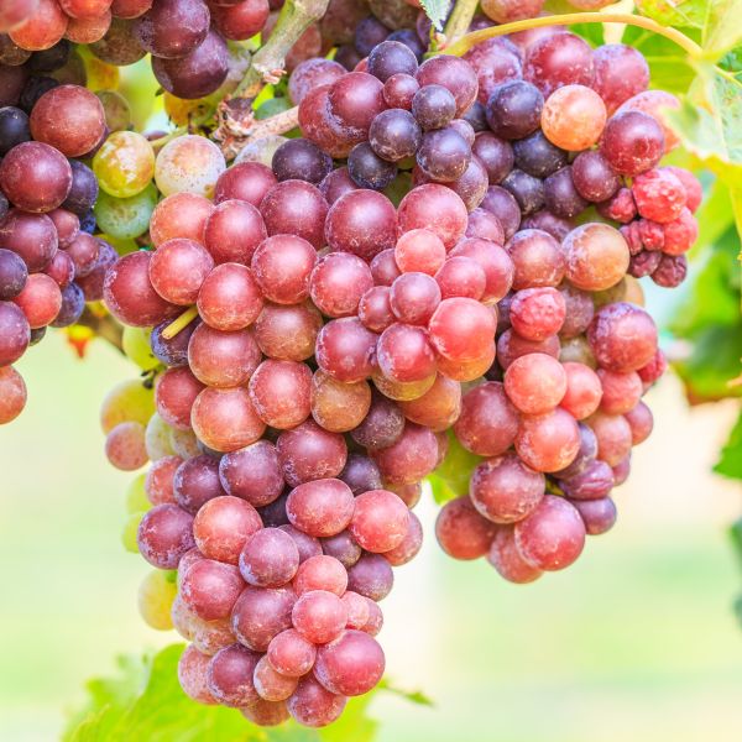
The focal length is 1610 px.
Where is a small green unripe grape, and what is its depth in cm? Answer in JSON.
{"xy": [189, 166], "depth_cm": 39.2}
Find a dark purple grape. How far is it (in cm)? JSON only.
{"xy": [194, 69], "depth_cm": 38.8}
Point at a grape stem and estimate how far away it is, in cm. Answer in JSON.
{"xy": [571, 20], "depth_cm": 39.8}
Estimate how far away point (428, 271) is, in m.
0.360
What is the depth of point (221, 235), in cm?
37.2
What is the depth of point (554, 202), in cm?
39.9
